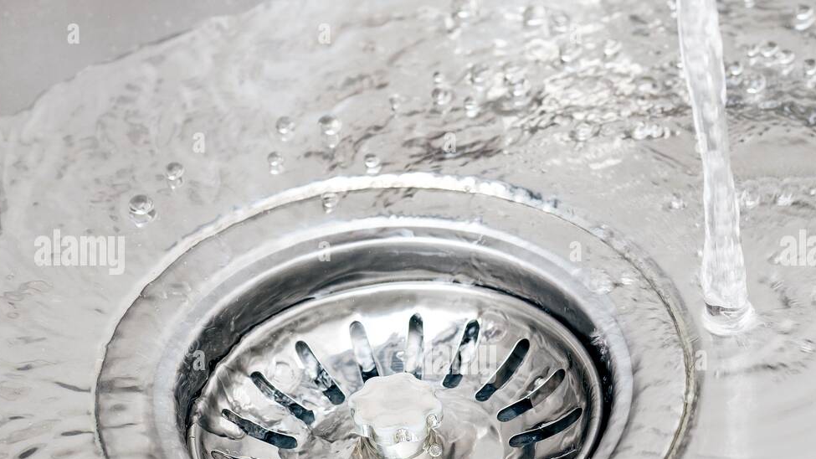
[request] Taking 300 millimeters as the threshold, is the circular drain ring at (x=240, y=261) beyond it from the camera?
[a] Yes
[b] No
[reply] a
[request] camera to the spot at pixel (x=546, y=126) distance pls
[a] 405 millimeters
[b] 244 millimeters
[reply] a
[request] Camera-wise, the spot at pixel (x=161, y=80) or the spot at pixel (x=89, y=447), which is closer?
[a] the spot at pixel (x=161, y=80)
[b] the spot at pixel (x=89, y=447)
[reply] b
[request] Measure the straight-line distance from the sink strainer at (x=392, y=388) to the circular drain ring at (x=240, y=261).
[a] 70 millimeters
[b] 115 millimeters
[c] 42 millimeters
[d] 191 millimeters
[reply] c
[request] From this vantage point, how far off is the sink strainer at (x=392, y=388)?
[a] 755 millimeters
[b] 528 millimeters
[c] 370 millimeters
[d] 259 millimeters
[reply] c
